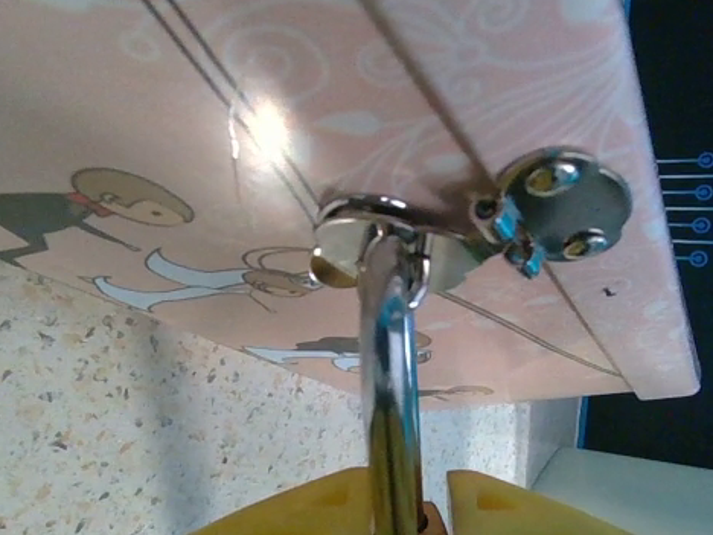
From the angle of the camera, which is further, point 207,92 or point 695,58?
point 695,58

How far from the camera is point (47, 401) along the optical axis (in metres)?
0.14

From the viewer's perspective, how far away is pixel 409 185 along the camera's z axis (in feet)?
0.23

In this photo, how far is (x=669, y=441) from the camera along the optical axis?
576 millimetres

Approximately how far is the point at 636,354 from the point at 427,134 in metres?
0.08

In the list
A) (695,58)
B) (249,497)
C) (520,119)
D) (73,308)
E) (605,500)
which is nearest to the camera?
(520,119)

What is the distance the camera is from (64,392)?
14.3 centimetres

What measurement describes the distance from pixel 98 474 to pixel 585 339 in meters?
0.12

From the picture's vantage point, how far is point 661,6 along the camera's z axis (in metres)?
0.68

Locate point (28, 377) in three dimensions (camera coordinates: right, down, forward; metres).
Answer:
(-0.072, 0.024, 0.136)

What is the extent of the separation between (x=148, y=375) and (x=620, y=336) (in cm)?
11.9

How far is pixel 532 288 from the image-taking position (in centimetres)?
8.8

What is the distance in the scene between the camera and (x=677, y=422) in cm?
57.6

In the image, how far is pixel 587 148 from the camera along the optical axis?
5.9cm

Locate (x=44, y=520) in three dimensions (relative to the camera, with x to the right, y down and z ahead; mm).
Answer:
(-71, 58, 140)

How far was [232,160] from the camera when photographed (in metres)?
0.07

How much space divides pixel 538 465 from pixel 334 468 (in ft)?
0.94

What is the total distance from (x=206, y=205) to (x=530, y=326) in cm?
5.9

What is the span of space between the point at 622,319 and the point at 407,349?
0.05 metres

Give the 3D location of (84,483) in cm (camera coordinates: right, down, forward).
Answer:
(-6.6, 5.3, 14.8)

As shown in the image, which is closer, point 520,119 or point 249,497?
point 520,119

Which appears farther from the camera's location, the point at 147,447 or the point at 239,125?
the point at 147,447

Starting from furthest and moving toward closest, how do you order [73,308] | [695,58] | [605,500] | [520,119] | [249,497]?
[695,58] → [605,500] → [249,497] → [73,308] → [520,119]
